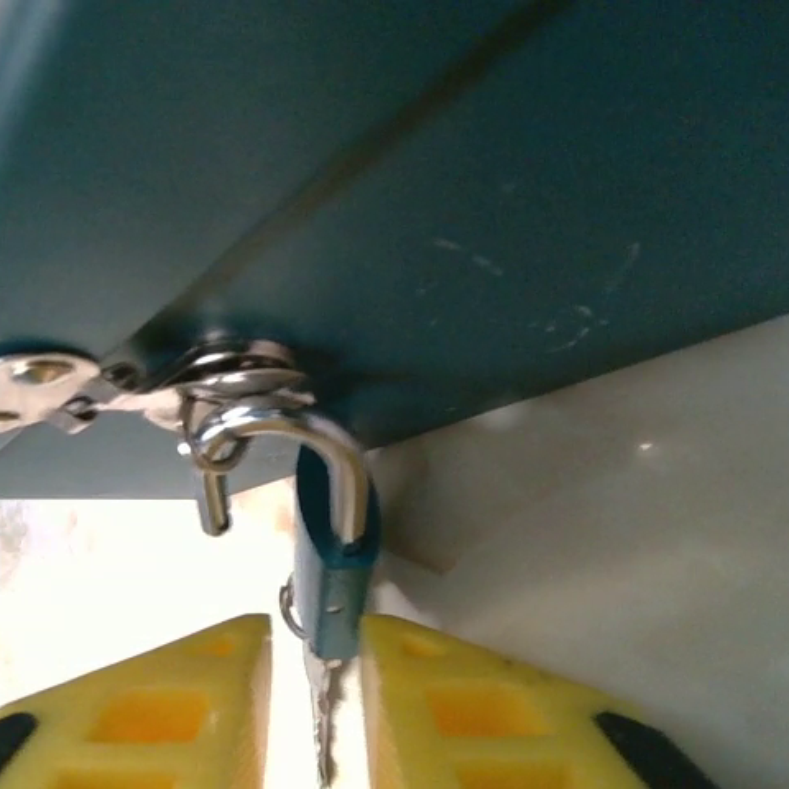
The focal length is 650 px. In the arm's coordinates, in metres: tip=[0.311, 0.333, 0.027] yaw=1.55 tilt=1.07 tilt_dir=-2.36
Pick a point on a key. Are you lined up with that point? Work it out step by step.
Key: pixel (322, 730)
Going straight down, the gripper lands at: (330, 644)
Error right in the image ≈ -0.020 m
Error up in the image ≈ -0.018 m
Image right, in the arm's axes = (cos(yaw), sin(yaw)) = (cos(1.55), sin(1.55)) = (0.021, 1.000)
Image up, in the arm's axes = (-sin(yaw), cos(yaw)) = (-1.000, 0.021)
Move = error right × image right + error up × image up = -0.020 × (0.021, 1.000) + (-0.018) × (-1.000, 0.021) = (0.018, -0.020) m
New position = tip + move = (0.311, 0.333) + (0.018, -0.020) = (0.329, 0.313) m
Distance to move = √(0.018² + (-0.020)²) = 0.027 m
Lined up (within 0.02 m)? 0.027 ≥ 0.02, so no
